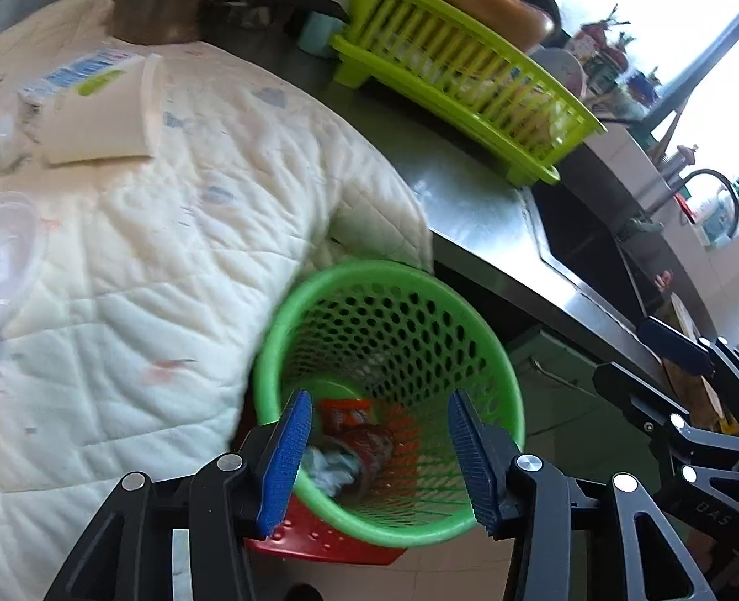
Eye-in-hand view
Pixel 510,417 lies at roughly thirty-two centimetres from the camera.
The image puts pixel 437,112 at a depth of forty-three centimetres.
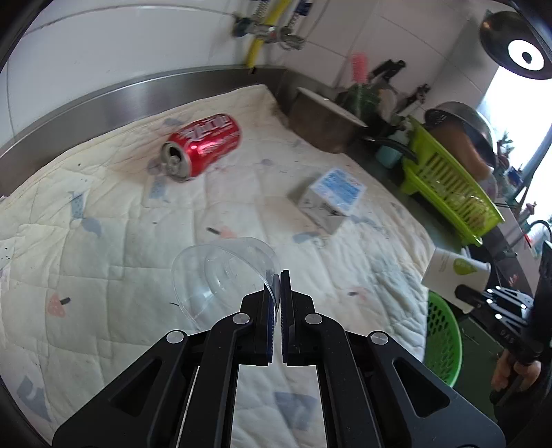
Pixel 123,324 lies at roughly thirteen centimetres from the camera.
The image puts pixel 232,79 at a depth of thirty-four centimetres.
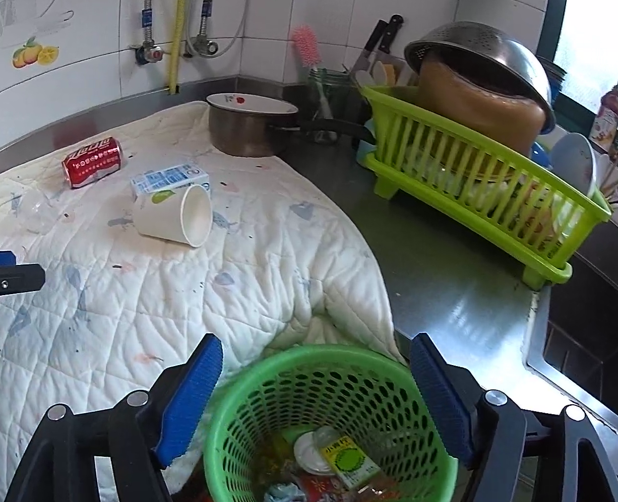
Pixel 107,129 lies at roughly forty-nine centimetres from the camera.
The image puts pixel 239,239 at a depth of thirty-seven centimetres.
